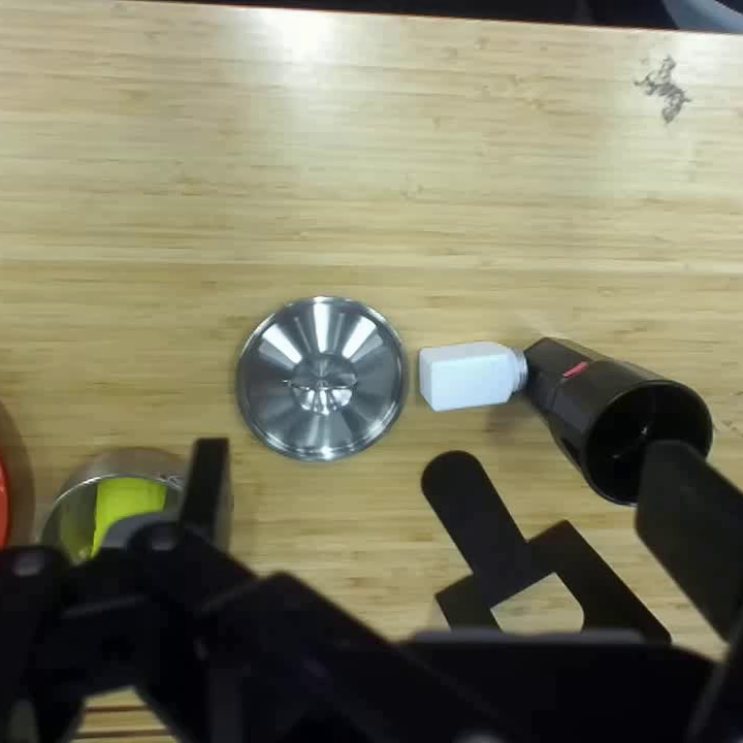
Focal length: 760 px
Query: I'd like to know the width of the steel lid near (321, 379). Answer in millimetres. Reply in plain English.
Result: Width-wise, the steel lid near (321, 379) comes in at 118 millimetres.
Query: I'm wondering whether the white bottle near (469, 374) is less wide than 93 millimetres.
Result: Yes.
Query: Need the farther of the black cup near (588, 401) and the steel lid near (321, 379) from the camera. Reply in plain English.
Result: Seen from the camera, of the black cup near (588, 401) and the steel lid near (321, 379) the further one is the steel lid.
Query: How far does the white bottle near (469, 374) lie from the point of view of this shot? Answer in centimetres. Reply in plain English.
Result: From where the picture was taken, the white bottle near (469, 374) is about 49.9 centimetres away.
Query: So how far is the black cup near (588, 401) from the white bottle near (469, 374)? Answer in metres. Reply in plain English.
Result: Taking depth into account, the black cup near (588, 401) and the white bottle near (469, 374) are 0.085 metres apart.
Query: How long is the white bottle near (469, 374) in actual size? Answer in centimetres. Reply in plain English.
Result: The object referred to as the white bottle near (469, 374) is roughly 7.2 centimetres long.
